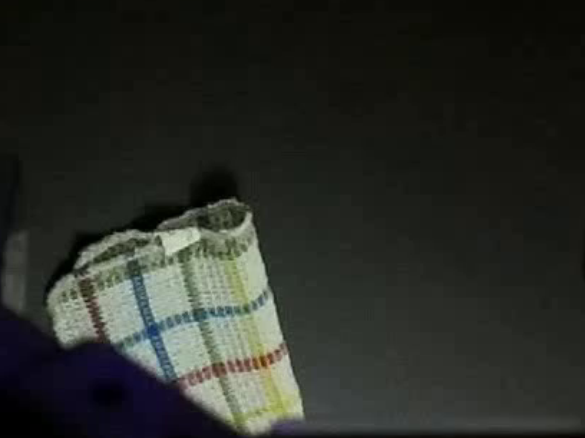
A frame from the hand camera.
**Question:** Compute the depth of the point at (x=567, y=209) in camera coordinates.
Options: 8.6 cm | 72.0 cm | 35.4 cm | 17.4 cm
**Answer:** 72.0 cm

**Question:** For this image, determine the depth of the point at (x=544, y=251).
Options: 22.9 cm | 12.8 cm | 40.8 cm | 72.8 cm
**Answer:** 72.8 cm

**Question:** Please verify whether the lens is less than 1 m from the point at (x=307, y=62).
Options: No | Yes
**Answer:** Yes

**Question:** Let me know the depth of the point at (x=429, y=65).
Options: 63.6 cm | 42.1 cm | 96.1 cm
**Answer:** 63.6 cm

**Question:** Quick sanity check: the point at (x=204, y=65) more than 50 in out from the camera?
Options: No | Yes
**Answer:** No

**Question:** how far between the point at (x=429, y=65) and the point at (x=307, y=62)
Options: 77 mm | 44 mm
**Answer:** 77 mm

